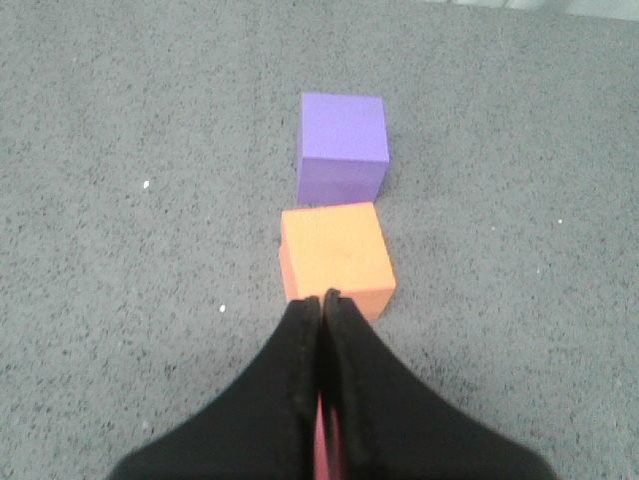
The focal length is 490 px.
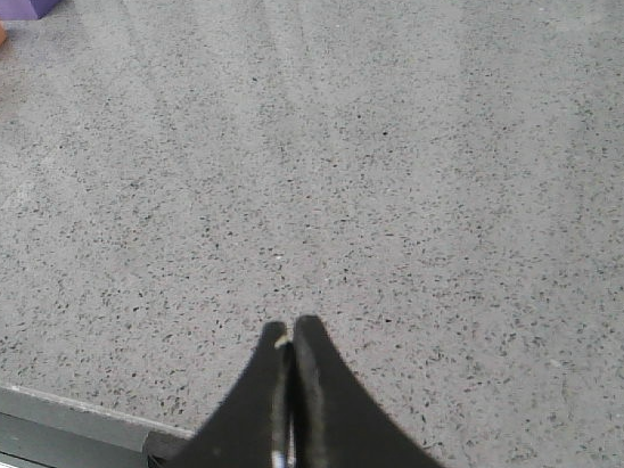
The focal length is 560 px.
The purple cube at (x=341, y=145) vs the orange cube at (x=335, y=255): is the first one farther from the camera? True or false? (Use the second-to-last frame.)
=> True
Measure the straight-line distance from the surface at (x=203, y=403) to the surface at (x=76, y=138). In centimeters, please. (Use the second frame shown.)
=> Close to 24.8 centimeters.
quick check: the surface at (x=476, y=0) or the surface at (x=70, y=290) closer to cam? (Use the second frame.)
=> It's the surface at (x=70, y=290).
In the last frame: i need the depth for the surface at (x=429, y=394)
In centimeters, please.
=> 24.7 centimeters or so.
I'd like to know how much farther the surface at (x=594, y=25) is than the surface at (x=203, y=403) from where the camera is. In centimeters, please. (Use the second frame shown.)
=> It's 17.2 centimeters deeper.
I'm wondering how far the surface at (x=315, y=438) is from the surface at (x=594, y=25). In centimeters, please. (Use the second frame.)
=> That's roughly 45.1 centimeters.
